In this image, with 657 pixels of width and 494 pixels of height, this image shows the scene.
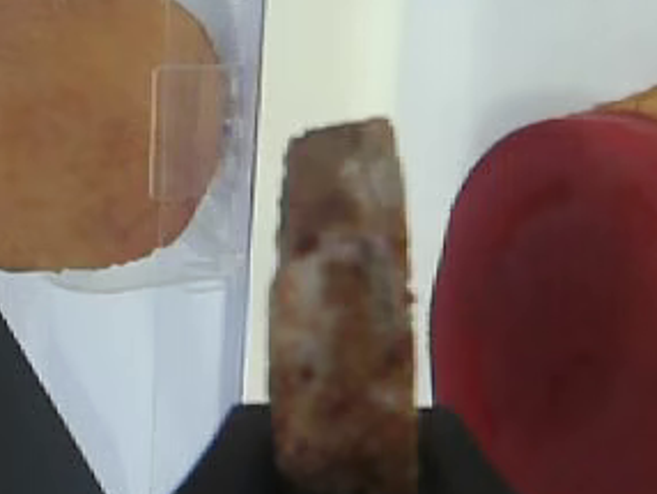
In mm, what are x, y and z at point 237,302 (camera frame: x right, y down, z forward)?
(-28, 17, 351)

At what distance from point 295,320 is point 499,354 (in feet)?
0.30

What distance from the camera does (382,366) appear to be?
99mm

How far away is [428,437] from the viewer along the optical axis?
0.11 metres

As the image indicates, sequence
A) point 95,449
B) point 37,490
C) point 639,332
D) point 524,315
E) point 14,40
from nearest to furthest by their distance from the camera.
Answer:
1. point 639,332
2. point 524,315
3. point 14,40
4. point 95,449
5. point 37,490

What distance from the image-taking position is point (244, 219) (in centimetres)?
33.6

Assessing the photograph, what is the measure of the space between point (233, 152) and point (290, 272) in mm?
228

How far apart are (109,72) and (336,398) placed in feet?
0.76

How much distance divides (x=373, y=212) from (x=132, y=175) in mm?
229

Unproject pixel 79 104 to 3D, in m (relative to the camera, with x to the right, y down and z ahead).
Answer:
(-0.069, -0.040, 0.314)

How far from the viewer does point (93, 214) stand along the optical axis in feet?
1.07

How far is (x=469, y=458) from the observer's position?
4.04 inches

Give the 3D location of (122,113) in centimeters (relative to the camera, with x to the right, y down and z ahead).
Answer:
(-5.8, -3.8, 31.8)

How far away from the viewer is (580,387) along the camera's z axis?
17.0 cm

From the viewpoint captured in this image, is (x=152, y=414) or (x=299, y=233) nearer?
(x=299, y=233)

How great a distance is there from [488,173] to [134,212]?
167mm

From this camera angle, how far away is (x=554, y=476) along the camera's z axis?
177 millimetres

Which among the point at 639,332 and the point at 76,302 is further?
the point at 76,302

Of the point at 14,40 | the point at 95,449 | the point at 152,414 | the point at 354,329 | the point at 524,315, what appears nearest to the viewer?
the point at 354,329

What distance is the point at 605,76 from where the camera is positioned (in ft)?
0.64

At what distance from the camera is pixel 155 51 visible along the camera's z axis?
31.6cm

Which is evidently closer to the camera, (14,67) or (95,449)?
(14,67)

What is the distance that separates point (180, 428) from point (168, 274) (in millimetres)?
89
